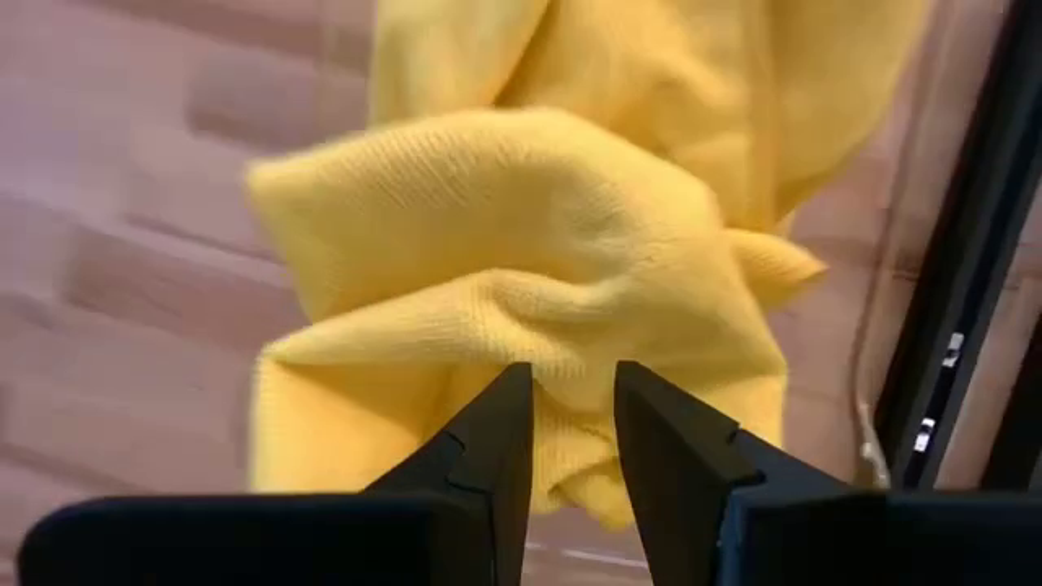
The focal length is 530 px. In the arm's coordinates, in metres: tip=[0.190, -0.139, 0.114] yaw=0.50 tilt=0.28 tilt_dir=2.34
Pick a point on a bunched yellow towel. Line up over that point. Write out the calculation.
Bunched yellow towel: pixel (521, 259)
Spot straight below the gripper: (580, 365)
Offset right in the picture ~ -0.015 m
Offset up in the picture ~ 0.025 m
Picture right, in the arm's axes = (cos(yaw), sin(yaw)) = (cos(0.50), sin(0.50)) = (0.878, 0.479)
Picture up, in the arm's axes = (-sin(yaw), cos(yaw)) = (-0.479, 0.878)
Move = offset right * picture right + offset up * picture up = -0.015 * (0.878, 0.479) + 0.025 * (-0.479, 0.878) = (-0.025, 0.015) m
Target = tip + move = (0.190, -0.139) + (-0.025, 0.015) = (0.165, -0.124) m
Distance to move = sqrt((-0.025)**2 + 0.015**2) = 0.029 m
Lined up before the move (within 0.02 m)? 0.029 >= 0.02, so no
